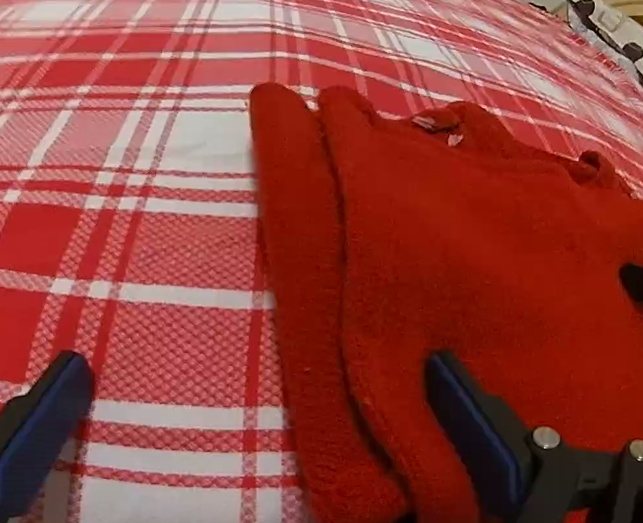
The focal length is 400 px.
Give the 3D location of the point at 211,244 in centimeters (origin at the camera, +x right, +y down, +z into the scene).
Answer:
(-3.9, -0.6, 13.7)

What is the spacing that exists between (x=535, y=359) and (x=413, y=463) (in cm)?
6.4

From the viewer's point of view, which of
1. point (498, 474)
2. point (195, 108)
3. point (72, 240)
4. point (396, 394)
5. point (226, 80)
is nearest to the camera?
point (498, 474)

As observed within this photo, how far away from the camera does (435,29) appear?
371mm

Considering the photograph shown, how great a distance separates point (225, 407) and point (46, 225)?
96mm

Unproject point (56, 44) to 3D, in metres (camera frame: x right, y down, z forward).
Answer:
(-0.173, -0.148, 0.193)

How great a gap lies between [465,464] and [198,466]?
70mm

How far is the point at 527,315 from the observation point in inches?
5.17

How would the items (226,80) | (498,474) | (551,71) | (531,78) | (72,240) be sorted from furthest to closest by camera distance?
(551,71)
(531,78)
(226,80)
(72,240)
(498,474)

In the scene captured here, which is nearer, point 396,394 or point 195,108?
point 396,394

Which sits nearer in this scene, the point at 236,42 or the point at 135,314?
the point at 135,314

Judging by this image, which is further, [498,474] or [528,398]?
[528,398]

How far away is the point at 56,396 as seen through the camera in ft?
0.252

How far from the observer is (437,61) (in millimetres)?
302

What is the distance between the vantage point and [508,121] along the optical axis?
27.1cm

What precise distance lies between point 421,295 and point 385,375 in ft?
0.087

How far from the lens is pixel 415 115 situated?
0.213m

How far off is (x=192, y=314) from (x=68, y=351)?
4.2 cm

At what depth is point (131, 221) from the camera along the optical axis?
0.442 feet

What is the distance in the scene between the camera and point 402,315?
112mm

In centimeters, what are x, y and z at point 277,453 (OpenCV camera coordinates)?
(-1.1, 5.5, 10.3)

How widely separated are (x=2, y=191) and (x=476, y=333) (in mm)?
190

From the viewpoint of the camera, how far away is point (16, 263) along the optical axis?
110 millimetres
